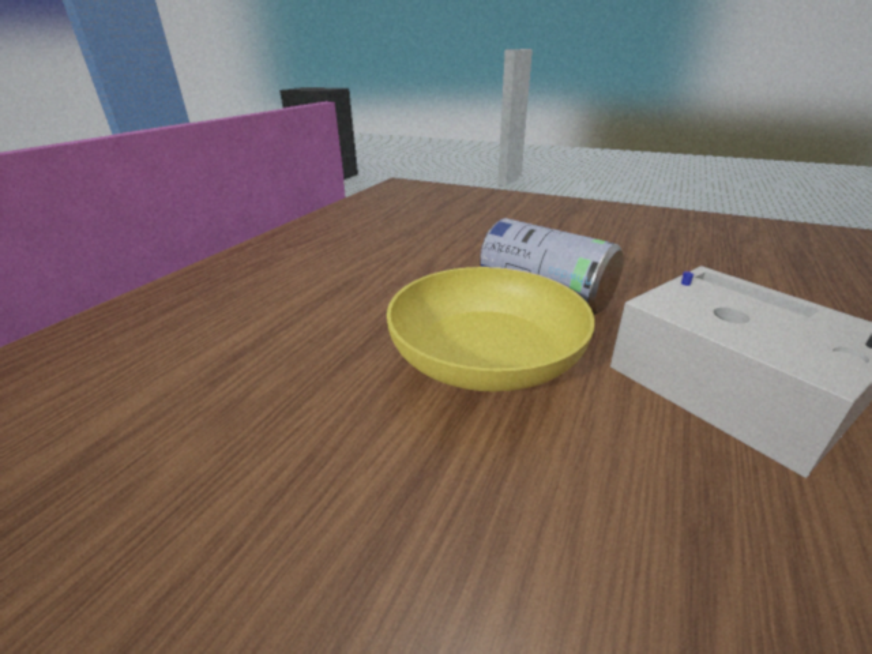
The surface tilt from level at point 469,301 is 39°.
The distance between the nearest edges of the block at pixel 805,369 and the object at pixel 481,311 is 1.9 cm.
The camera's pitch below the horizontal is 32°.
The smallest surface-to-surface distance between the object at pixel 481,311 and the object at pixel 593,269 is 0.8 cm.
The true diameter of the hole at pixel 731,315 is 2.2 cm.
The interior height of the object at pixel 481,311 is 3.3 cm.
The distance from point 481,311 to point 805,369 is 23.3 cm.
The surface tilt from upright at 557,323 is 48°.
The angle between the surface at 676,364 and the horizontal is 90°.
